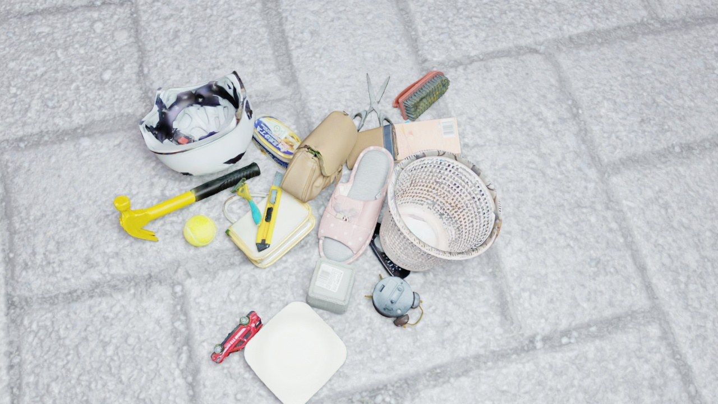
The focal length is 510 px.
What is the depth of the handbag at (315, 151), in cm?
107.3
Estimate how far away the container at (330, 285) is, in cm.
102.3
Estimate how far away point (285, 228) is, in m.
1.06
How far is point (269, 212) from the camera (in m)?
1.05
